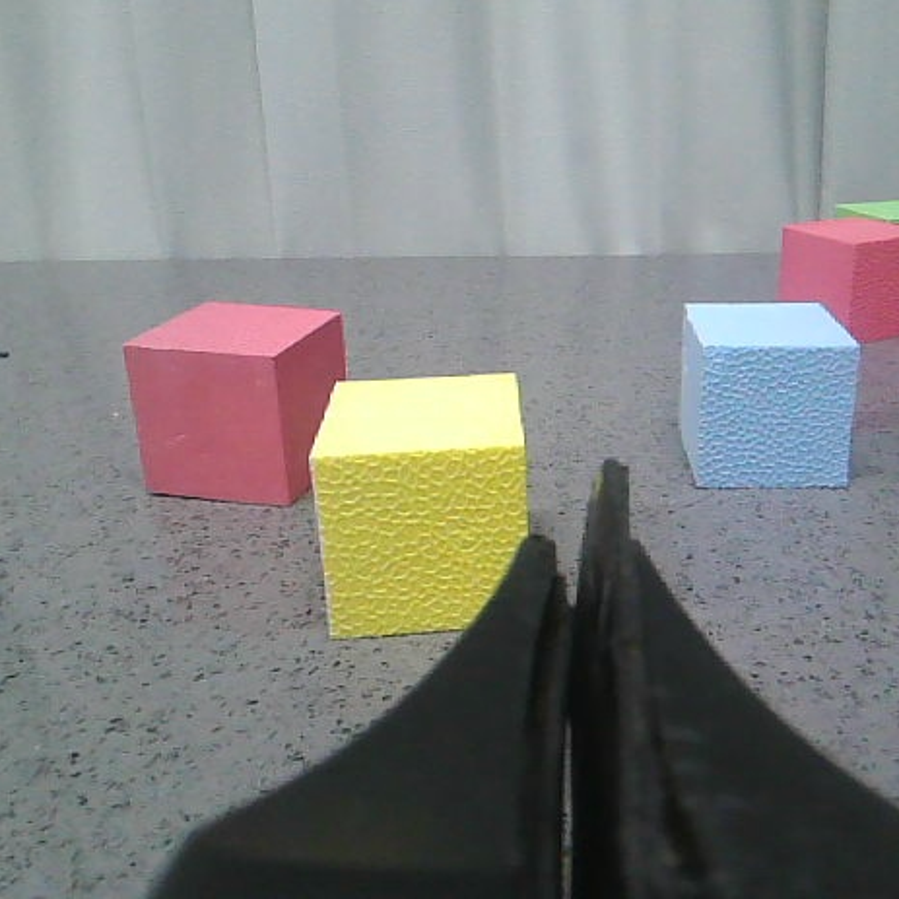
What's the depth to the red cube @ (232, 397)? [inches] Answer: 13.8 in
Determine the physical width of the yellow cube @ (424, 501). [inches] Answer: 2.3 in
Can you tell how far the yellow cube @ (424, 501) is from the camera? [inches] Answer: 10.7 in
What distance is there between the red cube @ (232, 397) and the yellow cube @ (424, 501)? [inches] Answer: 4.7 in
